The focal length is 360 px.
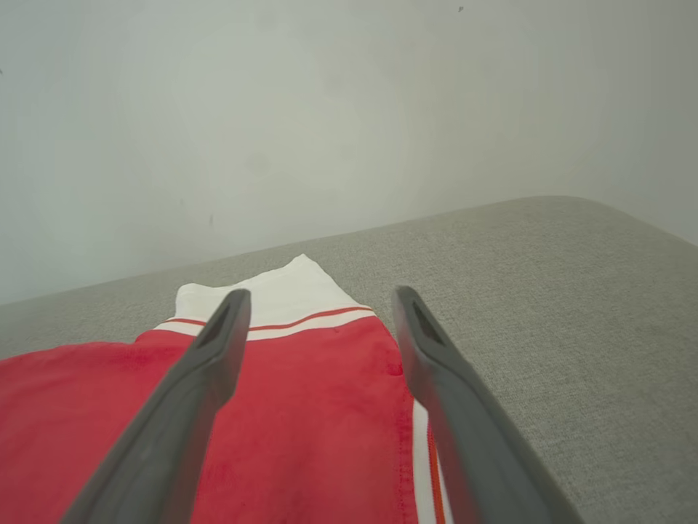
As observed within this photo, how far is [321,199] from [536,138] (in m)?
0.318

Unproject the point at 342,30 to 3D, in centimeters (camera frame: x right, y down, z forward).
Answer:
(-0.8, -27.6, 44.4)

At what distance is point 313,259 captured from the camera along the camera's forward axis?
345 millimetres

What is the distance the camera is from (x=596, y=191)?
571 millimetres

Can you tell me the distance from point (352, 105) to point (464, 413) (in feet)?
1.556

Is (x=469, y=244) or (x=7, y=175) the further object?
(x=7, y=175)

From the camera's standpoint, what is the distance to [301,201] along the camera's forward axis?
0.525 meters

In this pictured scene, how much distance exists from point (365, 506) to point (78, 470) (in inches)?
5.78

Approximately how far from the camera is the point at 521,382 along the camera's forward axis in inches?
7.36

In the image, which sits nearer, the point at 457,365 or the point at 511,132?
the point at 457,365

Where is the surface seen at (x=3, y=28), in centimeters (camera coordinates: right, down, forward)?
(-39.7, -27.1, 39.5)

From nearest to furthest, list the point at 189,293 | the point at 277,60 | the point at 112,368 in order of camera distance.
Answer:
1. the point at 112,368
2. the point at 189,293
3. the point at 277,60

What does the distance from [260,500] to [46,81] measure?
53.9 centimetres

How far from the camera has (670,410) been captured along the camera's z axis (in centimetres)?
16.5

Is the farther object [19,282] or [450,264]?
[19,282]

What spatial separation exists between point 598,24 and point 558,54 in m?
0.059

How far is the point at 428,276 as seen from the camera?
0.288 meters

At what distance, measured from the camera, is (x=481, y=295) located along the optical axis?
0.846 feet

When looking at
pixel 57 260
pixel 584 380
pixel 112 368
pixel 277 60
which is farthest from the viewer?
pixel 57 260

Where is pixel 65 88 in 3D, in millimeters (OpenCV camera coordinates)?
(-346, -213, 429)

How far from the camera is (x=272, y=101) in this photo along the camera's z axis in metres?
0.467

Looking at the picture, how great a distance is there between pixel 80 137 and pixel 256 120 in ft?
0.749

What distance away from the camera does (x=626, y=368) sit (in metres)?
0.188
